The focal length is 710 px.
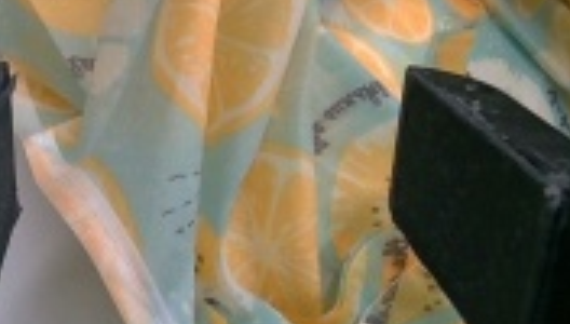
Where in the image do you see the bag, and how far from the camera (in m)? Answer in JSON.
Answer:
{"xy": [357, 24], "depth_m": 0.282}

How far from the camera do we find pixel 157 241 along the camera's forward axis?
0.125 m

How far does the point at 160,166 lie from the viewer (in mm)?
129

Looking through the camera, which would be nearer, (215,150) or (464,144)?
(464,144)

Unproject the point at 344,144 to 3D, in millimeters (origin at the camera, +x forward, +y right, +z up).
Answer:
(170, 13, 4)

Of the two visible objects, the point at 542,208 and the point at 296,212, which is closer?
the point at 542,208

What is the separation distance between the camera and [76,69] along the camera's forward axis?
0.552ft

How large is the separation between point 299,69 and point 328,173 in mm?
27

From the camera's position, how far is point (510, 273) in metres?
0.086

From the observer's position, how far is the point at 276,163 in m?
0.158

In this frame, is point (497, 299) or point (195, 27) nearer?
point (497, 299)

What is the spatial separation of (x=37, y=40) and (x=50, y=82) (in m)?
0.011

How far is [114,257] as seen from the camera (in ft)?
0.408

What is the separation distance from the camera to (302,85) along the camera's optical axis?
0.521 ft

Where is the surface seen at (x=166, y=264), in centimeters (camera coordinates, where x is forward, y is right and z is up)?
(12.4, -2.1, -1.8)

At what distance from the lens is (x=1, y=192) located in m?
0.089

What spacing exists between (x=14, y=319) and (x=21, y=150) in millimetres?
46

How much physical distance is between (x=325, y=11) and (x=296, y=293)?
14.8cm
